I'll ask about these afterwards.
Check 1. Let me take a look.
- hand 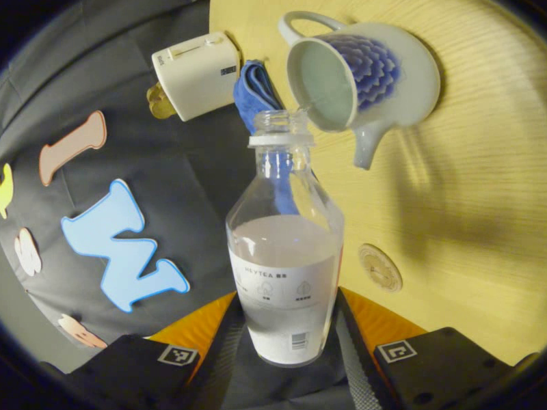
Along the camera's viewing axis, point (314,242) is 9.2 cm out.
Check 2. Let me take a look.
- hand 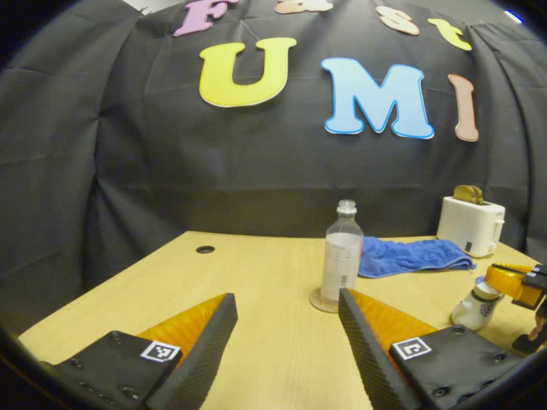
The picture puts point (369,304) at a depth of 10.8 cm.
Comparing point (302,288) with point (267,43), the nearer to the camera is point (302,288).
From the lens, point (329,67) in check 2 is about 56.2 cm away.
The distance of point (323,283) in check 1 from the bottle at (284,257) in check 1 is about 2.8 cm.
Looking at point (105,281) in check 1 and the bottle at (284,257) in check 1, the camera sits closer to the bottle at (284,257) in check 1.
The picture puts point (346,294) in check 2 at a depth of 12.6 cm.
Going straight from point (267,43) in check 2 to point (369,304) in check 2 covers 84.5 cm.
